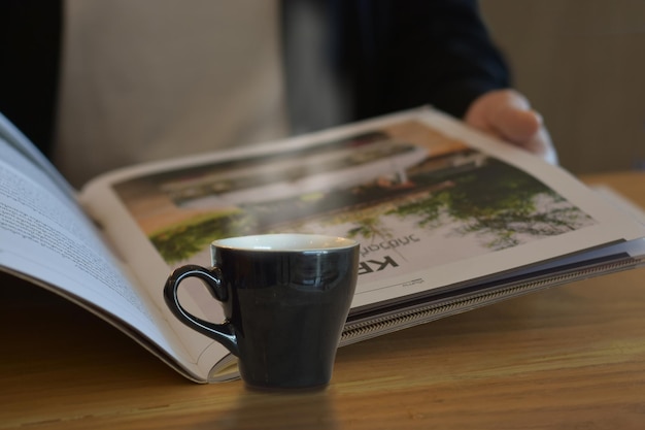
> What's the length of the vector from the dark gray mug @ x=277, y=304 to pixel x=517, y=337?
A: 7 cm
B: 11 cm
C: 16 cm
C
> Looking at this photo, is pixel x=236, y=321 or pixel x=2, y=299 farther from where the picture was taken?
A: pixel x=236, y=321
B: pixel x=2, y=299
B
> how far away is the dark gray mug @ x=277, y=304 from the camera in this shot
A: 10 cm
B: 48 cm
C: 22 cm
B
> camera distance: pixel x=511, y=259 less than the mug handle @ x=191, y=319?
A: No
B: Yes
A
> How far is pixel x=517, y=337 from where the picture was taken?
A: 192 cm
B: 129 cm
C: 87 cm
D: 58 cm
D
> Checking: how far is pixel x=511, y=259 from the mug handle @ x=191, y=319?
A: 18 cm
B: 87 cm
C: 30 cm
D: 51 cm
A
